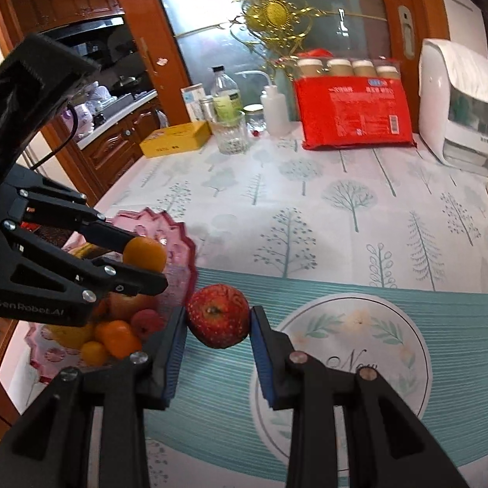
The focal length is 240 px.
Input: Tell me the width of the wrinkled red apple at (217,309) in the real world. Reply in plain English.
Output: That'd be about 1.1 inches.
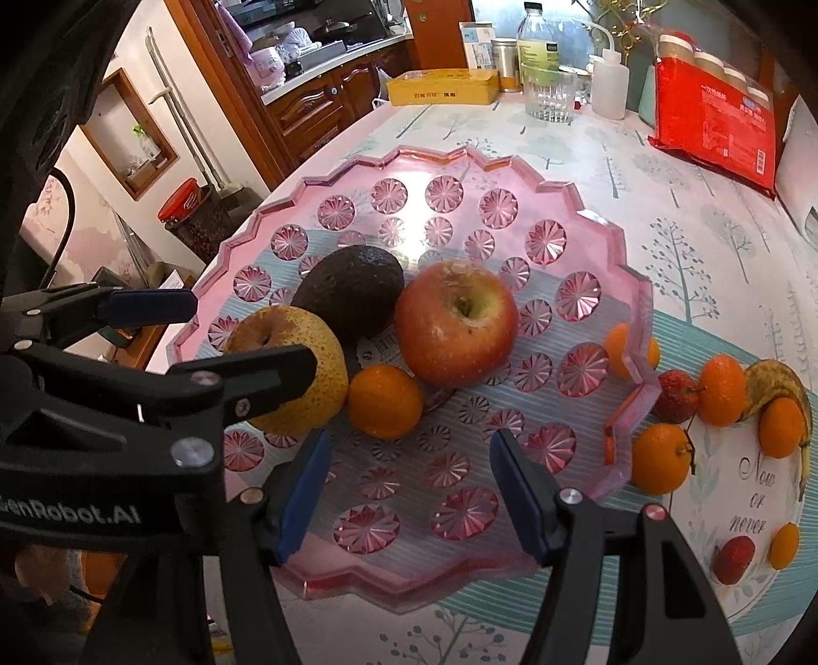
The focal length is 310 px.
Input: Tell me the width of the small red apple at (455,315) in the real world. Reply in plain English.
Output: That'd be about 2.5 inches.
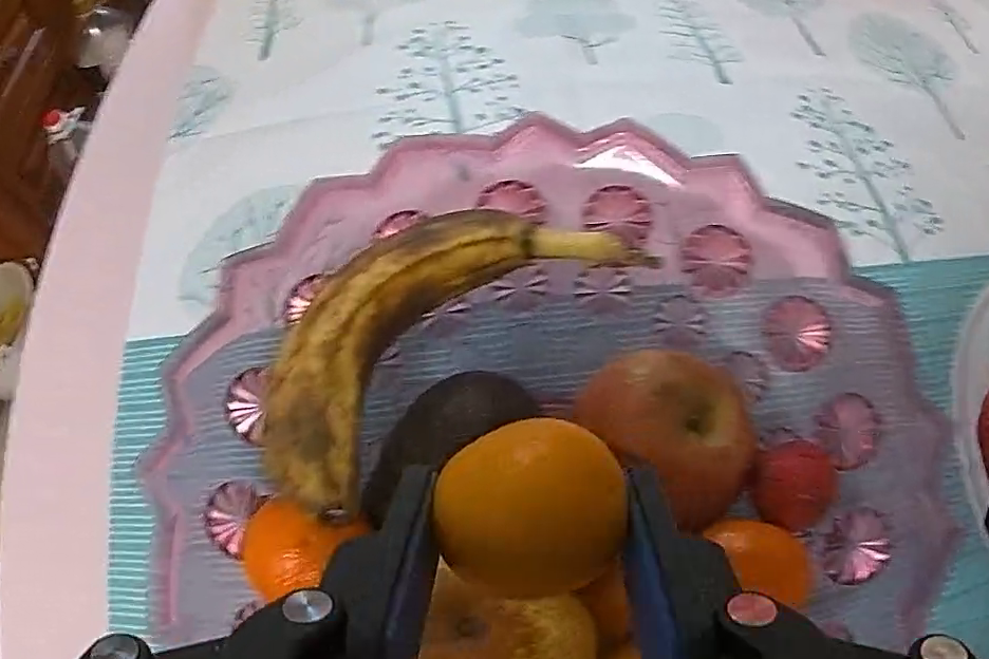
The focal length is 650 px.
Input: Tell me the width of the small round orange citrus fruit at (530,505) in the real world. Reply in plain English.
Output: That'd be about 1.3 inches.
